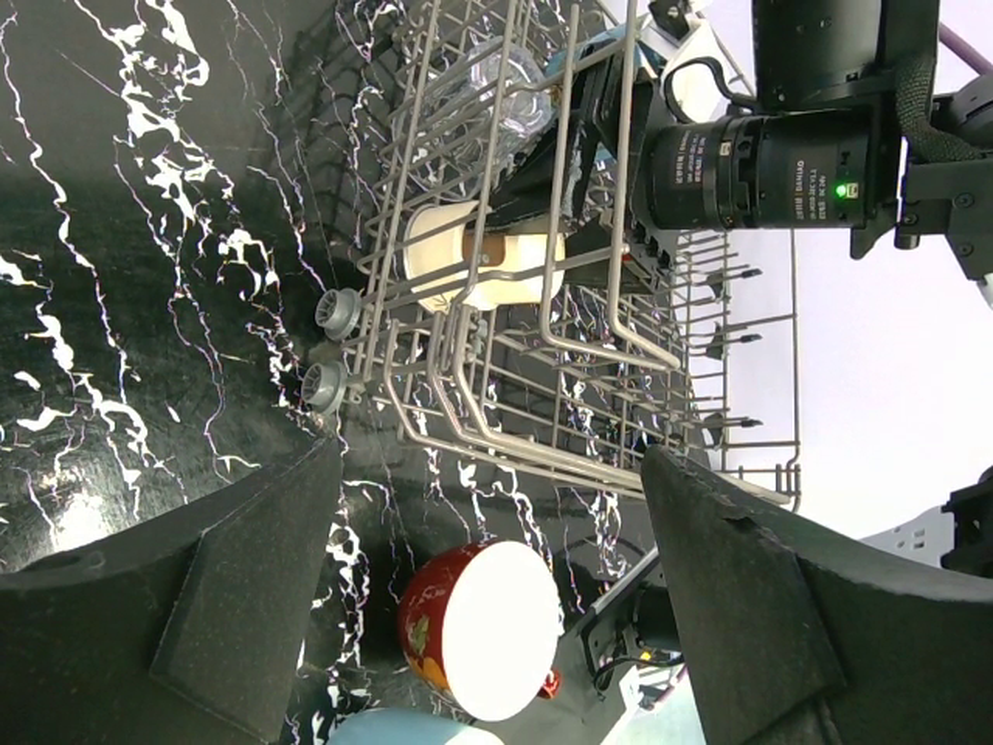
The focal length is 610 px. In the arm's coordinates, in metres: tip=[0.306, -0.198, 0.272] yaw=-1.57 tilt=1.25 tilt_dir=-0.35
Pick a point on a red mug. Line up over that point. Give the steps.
Red mug: pixel (481, 624)
Where the gripper would land: (143, 487)
Gap right in the picture ≈ 0.182 m
Gap up in the picture ≈ -0.079 m
Picture right, in the arm's axes = (cos(yaw), sin(yaw)) = (cos(-1.57), sin(-1.57)) = (0.001, -1.000)
Picture up, in the arm's axes = (-sin(yaw), cos(yaw)) = (1.000, 0.001)
Move = gap right × picture right + gap up × picture up = 0.182 × (0.001, -1.000) + (-0.079) × (1.000, 0.001) = (-0.079, -0.182) m
Goal = tip + move = (0.306, -0.198) + (-0.079, -0.182) = (0.227, -0.380) m
Length of the move = √((-0.079)² + (-0.182)²) = 0.198 m
Already lined up (within 0.02 m)? 0.198 ≥ 0.02, so no
